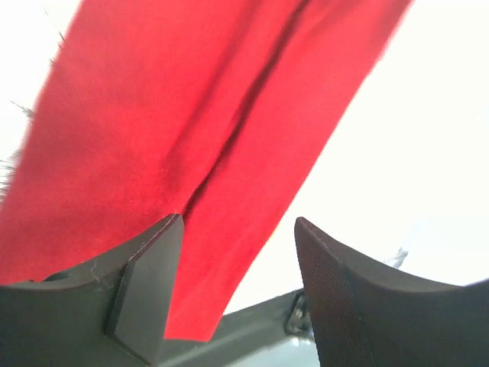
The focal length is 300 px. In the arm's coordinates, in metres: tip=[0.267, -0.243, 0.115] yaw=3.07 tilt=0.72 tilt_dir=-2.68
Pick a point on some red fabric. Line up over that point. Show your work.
Red fabric: pixel (195, 108)
Spot straight below the gripper: (159, 158)
Offset right in the image ≈ 0.031 m
Offset up in the image ≈ 0.030 m
Image right, in the arm's axes = (cos(yaw), sin(yaw)) = (cos(3.07), sin(3.07)) = (-0.997, 0.072)
Image up, in the arm's axes = (-sin(yaw), cos(yaw)) = (-0.072, -0.997)
Move = offset right × image right + offset up × image up = 0.031 × (-0.997, 0.072) + 0.030 × (-0.072, -0.997) = (-0.033, -0.028) m
New position = tip + move = (0.267, -0.243) + (-0.033, -0.028) = (0.234, -0.271) m
Distance to move = √((-0.033)² + (-0.028)²) = 0.043 m
Already lined up (within 0.02 m)? 0.043 ≥ 0.02, so no
